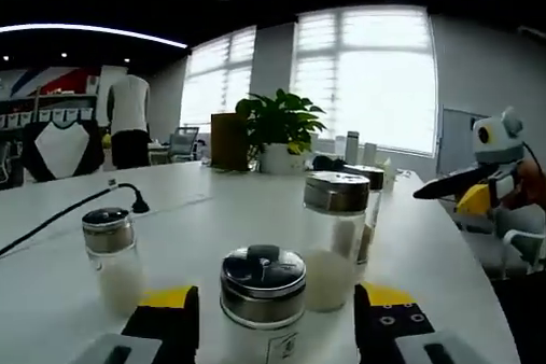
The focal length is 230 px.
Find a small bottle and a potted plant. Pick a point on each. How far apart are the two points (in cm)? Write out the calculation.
Small bottle: pixel (107, 227), depth ≈ 12.3 cm
Potted plant: pixel (282, 123), depth ≈ 88.5 cm
Offset in the image plane ≈ 31.9 cm
Depth offset = 88.5 - 12.3 = 76.2 cm
Total distance = sqrt(offset in the image plane^2 + depth offset^2) = sqrt(31.9^2 + 76.2^2) = 82.6 cm
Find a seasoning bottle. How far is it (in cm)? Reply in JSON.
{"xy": [263, 277], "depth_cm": 9.6}
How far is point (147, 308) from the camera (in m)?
0.076
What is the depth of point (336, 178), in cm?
17.1
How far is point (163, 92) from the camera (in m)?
3.980
